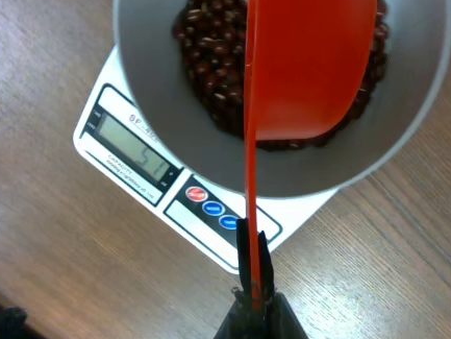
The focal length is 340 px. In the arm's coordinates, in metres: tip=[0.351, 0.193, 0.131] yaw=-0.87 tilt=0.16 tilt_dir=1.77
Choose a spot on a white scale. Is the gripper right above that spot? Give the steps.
White scale: pixel (200, 209)
Spot straight below the gripper: (297, 165)
Gap right in the picture ≈ -0.063 m
Gap up in the picture ≈ -0.029 m
Picture right, in the arm's axes = (cos(yaw), sin(yaw)) = (cos(-0.87), sin(-0.87)) = (0.645, -0.764)
Picture up, in the arm's axes = (-sin(yaw), cos(yaw)) = (0.764, 0.645)
Move = gap right · picture right + gap up · picture up = -0.063 · (0.645, -0.764) + (-0.029) · (0.764, 0.645) = (-0.063, 0.029) m
New position = tip + move = (0.351, 0.193) + (-0.063, 0.029) = (0.288, 0.222) m
Distance to move = √((-0.063)² + 0.029²) = 0.069 m
Lined up (within 0.02 m)? 0.069 ≥ 0.02, so no
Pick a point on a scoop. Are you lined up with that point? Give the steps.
Scoop: pixel (308, 37)
Spot straight below the gripper: (297, 165)
Gap right in the picture ≈ 0.009 m
Gap up in the picture ≈ 0.071 m
Picture right, in the arm's axes = (cos(yaw), sin(yaw)) = (cos(-0.87), sin(-0.87)) = (0.645, -0.764)
Picture up, in the arm's axes = (-sin(yaw), cos(yaw)) = (0.764, 0.645)
Move = gap right · picture right + gap up · picture up = 0.009 · (0.645, -0.764) + 0.071 · (0.764, 0.645) = (0.060, 0.039) m
New position = tip + move = (0.351, 0.193) + (0.060, 0.039) = (0.411, 0.232) m
Distance to move = √(0.060² + 0.039²) = 0.072 m
Lined up (within 0.02 m)? 0.072 ≥ 0.02, so no
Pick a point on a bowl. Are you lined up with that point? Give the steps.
Bowl: pixel (297, 173)
Spot straight below the gripper: (297, 165)
Gap right in the picture ≈ 0.005 m
Gap up in the picture ≈ 0.018 m, ignoring height (the point only appears below the landing spot because of the viewpoint)
Picture right, in the arm's axes = (cos(yaw), sin(yaw)) = (cos(-0.87), sin(-0.87)) = (0.645, -0.764)
Picture up, in the arm's axes = (-sin(yaw), cos(yaw)) = (0.764, 0.645)
Move = gap right · picture right + gap up · picture up = 0.005 · (0.645, -0.764) + 0.018 · (0.764, 0.645) = (0.017, 0.008) m
New position = tip + move = (0.351, 0.193) + (0.017, 0.008) = (0.368, 0.201) m
Distance to move = √(0.017² + 0.008²) = 0.019 m
Lined up (within 0.02 m)? 0.019 < 0.02, so yes
